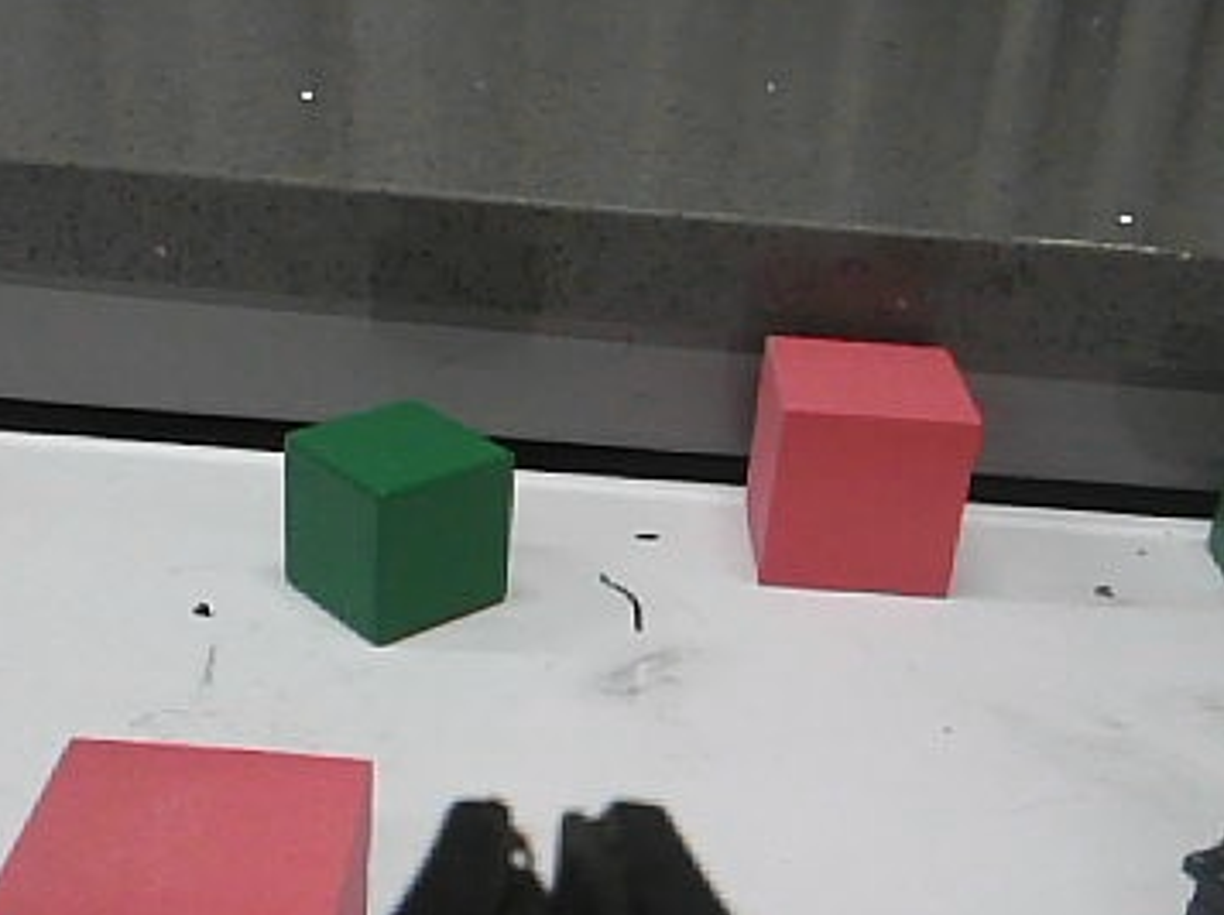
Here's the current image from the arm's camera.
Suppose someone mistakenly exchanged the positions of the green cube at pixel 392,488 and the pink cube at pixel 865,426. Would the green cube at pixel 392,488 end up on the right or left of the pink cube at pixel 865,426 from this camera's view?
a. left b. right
b.
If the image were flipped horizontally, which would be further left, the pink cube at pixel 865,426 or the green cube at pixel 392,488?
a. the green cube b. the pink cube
b.
